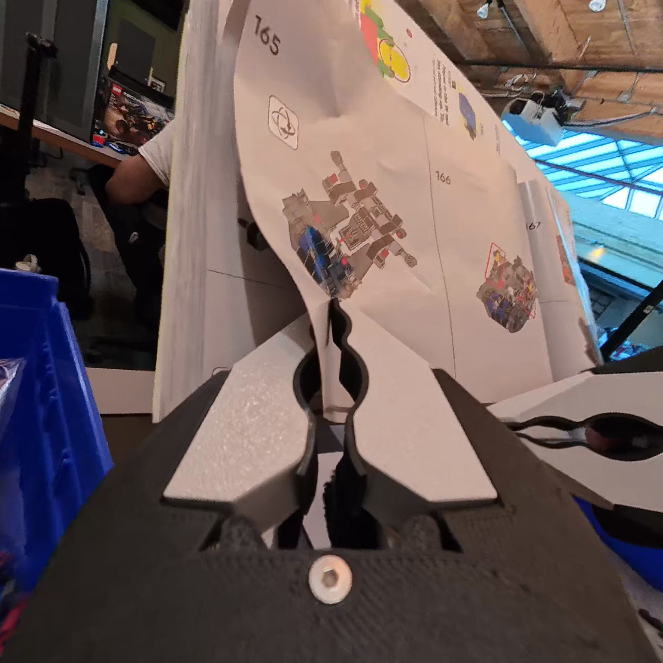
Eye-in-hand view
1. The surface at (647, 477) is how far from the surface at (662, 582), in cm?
About 52.5 cm
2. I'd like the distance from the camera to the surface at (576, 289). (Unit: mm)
About 279 mm
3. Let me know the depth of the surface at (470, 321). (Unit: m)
About 0.201 m
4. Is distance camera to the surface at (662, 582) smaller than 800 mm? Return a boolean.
True
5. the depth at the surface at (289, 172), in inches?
About 5.3 in
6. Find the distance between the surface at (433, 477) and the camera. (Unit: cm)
About 6.7 cm
